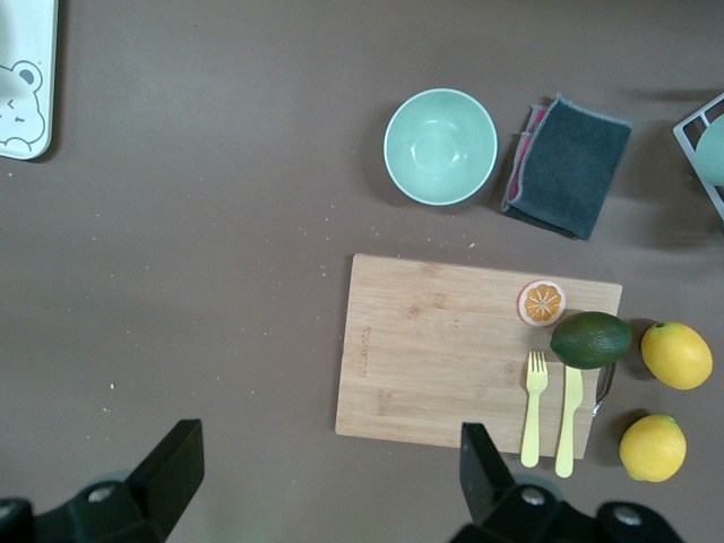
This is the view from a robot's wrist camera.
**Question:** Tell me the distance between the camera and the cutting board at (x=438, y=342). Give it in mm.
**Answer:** 540

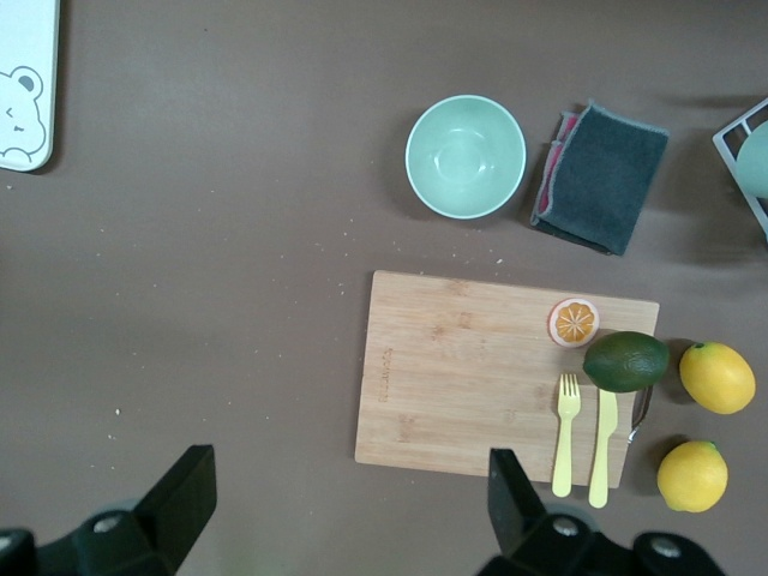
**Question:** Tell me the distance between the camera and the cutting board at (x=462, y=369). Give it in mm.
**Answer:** 540

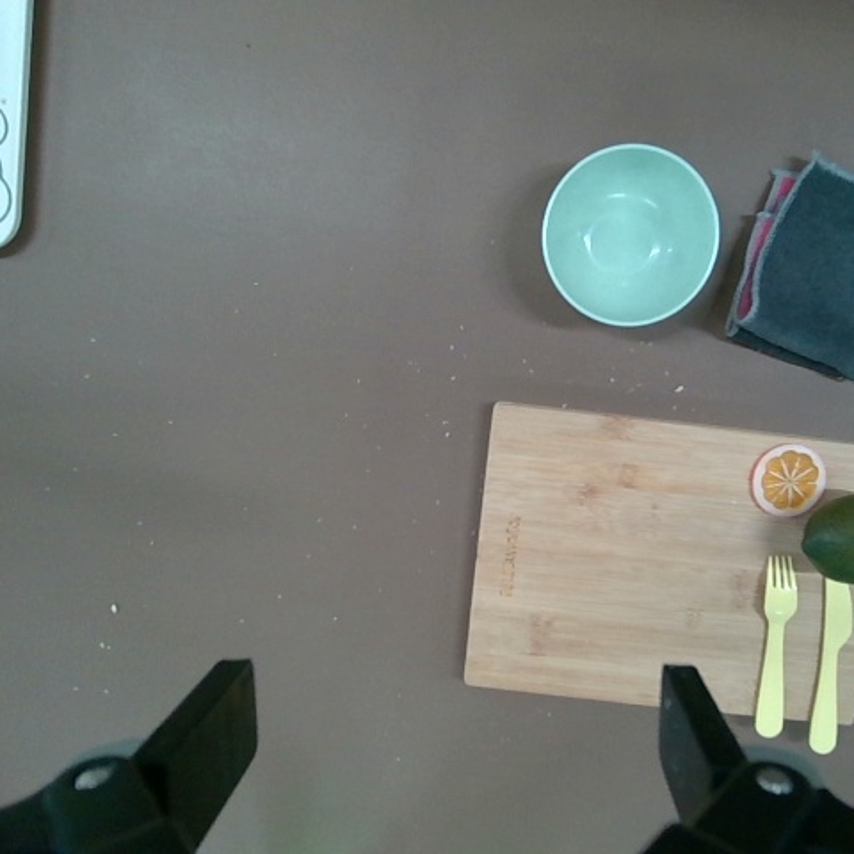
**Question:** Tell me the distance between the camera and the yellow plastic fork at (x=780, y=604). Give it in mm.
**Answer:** 537

